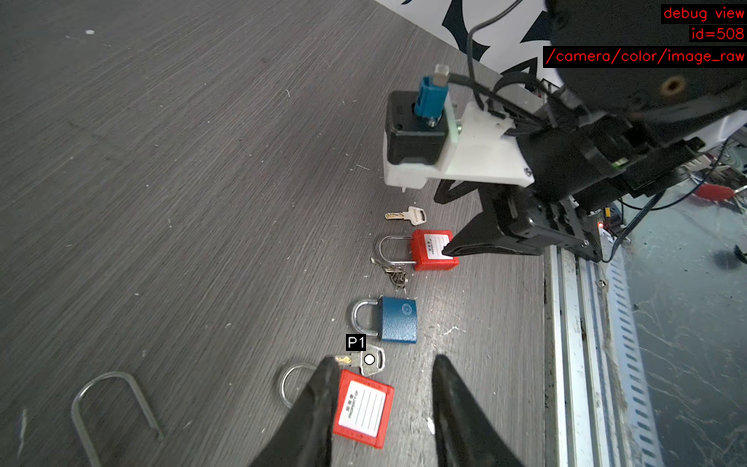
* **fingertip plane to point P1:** 4 inches
